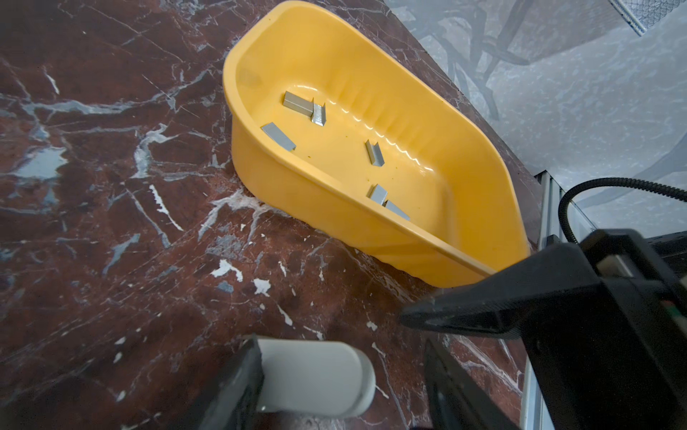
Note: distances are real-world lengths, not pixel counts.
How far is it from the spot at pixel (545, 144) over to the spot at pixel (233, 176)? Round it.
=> About 0.61 m.
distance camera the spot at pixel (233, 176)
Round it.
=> The spot at pixel (233, 176) sits about 0.17 m away.
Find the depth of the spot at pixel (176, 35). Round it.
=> 0.20 m.
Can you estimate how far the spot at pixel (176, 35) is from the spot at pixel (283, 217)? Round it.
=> That's roughly 0.17 m.
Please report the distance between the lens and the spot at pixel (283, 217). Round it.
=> 0.17 m, roughly.
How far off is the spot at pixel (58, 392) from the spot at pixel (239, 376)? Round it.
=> They're about 0.08 m apart.
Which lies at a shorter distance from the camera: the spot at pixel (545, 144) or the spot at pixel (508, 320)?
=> The spot at pixel (508, 320), by the look of it.
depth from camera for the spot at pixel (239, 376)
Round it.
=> I'd say 0.08 m.
